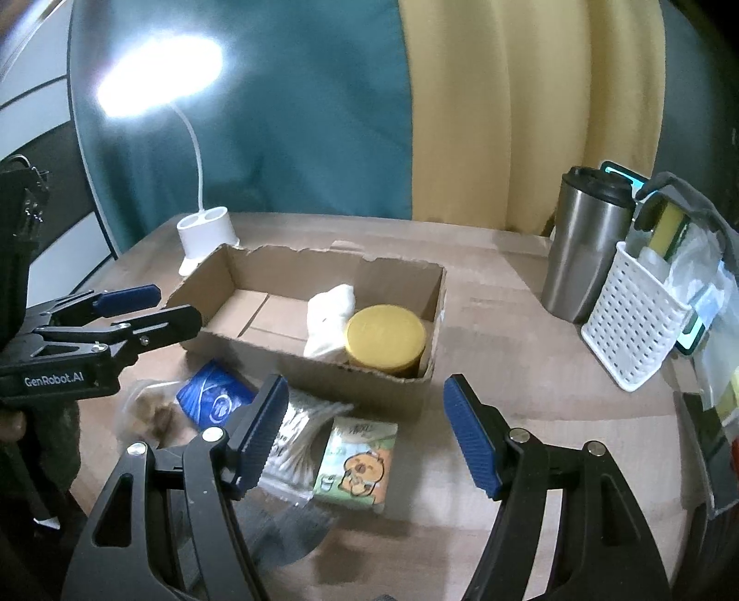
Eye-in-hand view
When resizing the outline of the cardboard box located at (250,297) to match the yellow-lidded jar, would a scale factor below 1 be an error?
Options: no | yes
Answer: no
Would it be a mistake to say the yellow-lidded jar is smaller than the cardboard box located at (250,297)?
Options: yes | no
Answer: no
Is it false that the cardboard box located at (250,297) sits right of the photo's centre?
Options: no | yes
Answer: yes
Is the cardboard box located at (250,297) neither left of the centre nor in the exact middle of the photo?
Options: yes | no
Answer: no
